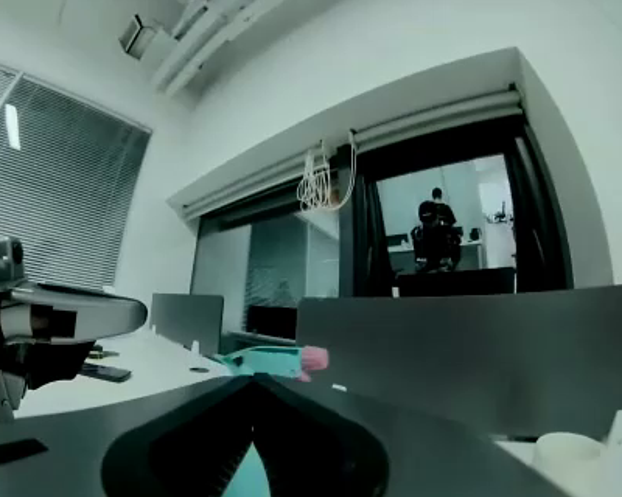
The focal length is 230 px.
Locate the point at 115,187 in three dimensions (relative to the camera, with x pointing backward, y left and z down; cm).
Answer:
(-127.7, 136.0, -46.8)

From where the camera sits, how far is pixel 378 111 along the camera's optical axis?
901 millimetres

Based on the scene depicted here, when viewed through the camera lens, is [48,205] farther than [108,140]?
No

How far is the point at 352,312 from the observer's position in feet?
1.654

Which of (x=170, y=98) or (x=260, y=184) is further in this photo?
(x=170, y=98)

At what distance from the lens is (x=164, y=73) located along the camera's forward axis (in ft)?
4.687

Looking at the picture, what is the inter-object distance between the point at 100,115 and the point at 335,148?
1707 mm

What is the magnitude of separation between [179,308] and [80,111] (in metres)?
1.644

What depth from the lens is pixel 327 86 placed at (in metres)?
0.944

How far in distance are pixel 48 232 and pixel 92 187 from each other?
1.414 ft

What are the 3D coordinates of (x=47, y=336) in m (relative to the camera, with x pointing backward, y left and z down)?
(-0.079, 0.154, 0.054)

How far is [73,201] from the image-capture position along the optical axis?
101.8cm

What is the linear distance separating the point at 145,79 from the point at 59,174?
3.796 ft

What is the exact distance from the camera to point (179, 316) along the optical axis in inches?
36.96

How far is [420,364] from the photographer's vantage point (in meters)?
0.403

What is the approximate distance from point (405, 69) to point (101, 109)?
6.413 ft

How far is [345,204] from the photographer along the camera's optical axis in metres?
1.031

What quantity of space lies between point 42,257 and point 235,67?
2.015 meters

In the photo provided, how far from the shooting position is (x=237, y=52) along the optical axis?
1.702 meters

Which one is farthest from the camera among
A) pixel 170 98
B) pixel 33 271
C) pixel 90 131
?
pixel 170 98

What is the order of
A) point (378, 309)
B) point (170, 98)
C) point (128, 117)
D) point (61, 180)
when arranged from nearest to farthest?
point (378, 309), point (61, 180), point (128, 117), point (170, 98)

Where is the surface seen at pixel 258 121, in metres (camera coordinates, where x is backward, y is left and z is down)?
(-1.157, 0.253, -0.685)

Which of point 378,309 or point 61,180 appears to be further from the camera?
point 61,180
